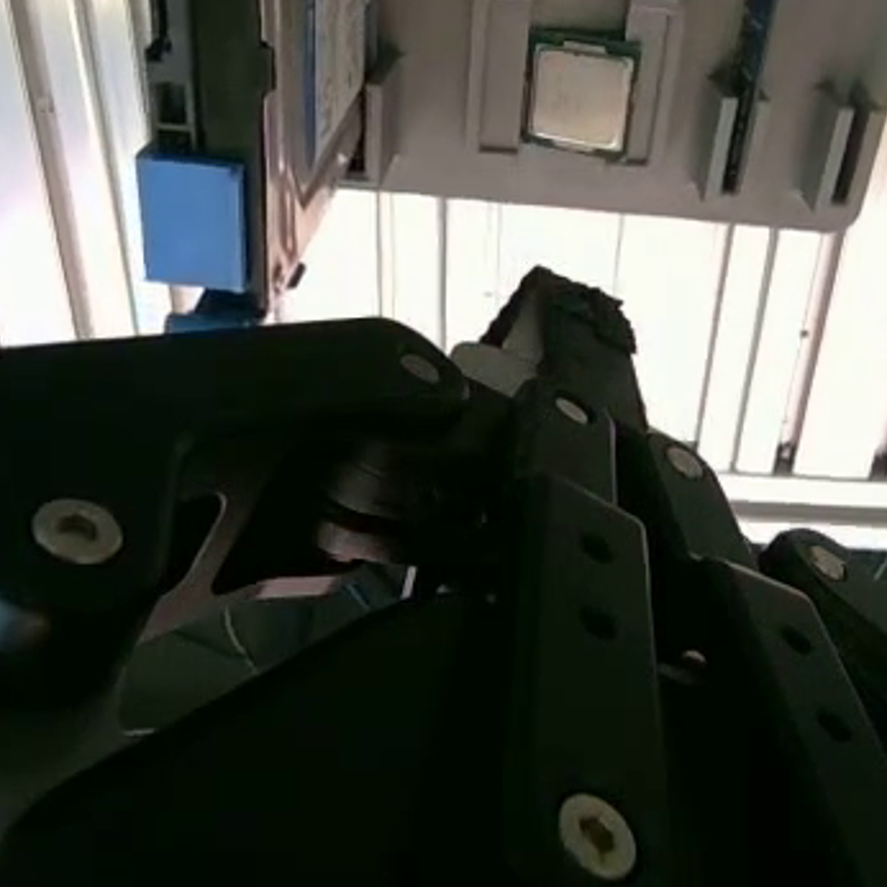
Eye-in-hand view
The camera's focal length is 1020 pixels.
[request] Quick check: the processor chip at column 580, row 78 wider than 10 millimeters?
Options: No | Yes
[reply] Yes
